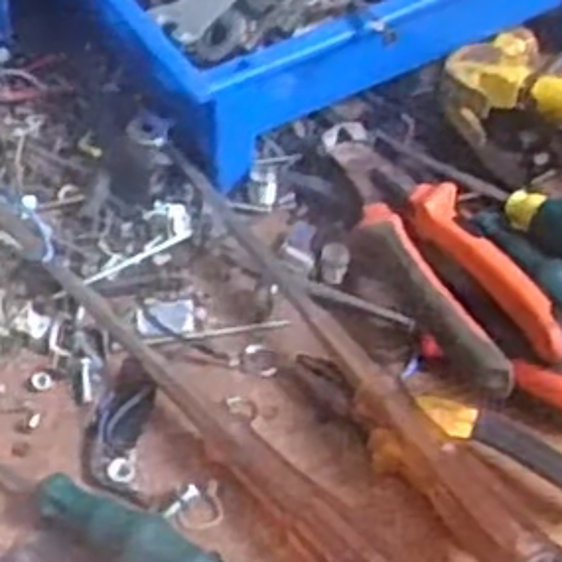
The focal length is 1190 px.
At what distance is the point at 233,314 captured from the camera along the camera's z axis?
606mm

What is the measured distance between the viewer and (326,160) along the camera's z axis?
65.9cm

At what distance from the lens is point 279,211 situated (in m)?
0.652

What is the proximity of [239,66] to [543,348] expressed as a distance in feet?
0.694

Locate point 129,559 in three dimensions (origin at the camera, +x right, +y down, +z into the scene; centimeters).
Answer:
(-6.2, 11.4, 48.5)

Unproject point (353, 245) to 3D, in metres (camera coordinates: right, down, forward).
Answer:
(0.037, -0.018, 0.618)

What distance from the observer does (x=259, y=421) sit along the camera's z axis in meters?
0.560

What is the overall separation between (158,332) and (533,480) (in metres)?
0.191

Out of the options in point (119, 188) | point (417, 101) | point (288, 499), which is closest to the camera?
point (288, 499)

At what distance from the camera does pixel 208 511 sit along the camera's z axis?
1.735ft

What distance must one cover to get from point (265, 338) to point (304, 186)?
10.8 centimetres

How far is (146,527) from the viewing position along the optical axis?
1.612ft

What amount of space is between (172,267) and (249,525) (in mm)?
157

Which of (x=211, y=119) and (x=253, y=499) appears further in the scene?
(x=211, y=119)

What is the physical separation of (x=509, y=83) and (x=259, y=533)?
292 mm

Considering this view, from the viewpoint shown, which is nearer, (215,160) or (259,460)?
(259,460)

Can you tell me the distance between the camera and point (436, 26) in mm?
670

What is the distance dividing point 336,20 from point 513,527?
294 millimetres

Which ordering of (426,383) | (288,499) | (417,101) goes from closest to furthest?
(288,499) → (426,383) → (417,101)

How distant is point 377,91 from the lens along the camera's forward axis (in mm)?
729

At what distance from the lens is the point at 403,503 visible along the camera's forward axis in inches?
21.02

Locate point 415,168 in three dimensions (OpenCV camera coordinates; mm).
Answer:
(73, -62, 659)

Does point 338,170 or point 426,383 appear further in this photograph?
point 338,170
